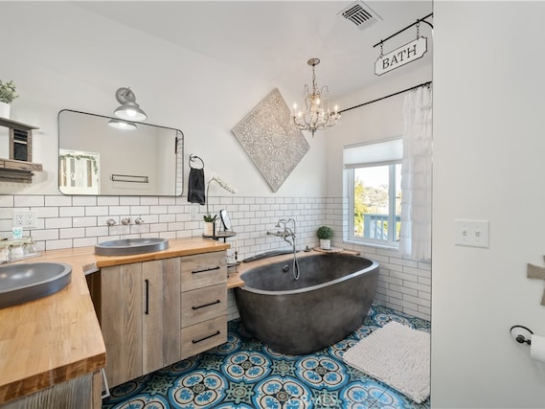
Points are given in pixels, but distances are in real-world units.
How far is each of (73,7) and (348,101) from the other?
306 cm

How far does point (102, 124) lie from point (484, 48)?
95.0 inches

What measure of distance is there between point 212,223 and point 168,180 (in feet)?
1.87

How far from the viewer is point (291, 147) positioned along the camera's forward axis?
333 centimetres

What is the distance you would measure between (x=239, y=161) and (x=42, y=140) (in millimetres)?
1677

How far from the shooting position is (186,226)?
2.39 meters

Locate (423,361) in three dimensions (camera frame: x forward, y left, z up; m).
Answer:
(2.10, -1.22, -1.28)

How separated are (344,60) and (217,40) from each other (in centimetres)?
131

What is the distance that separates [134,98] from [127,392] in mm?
2126

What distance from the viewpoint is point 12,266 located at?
44.5 inches

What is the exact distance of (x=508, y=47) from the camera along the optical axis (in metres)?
1.06

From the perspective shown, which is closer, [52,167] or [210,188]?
[52,167]

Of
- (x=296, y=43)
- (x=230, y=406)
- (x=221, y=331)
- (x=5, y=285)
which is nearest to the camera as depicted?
(x=5, y=285)

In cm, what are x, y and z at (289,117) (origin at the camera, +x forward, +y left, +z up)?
(331, -22, 114)

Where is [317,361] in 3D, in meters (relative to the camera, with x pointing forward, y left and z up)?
(2.06, -0.36, -1.28)

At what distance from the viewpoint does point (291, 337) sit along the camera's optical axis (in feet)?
6.74

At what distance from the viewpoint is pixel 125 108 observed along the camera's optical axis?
181cm

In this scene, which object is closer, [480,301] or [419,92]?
[480,301]

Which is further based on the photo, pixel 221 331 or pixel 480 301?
pixel 221 331

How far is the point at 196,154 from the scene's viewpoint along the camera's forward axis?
8.11 ft

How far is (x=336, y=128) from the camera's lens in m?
3.68

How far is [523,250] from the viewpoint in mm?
1035

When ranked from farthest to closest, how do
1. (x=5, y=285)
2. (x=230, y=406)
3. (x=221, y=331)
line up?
(x=221, y=331) > (x=230, y=406) > (x=5, y=285)
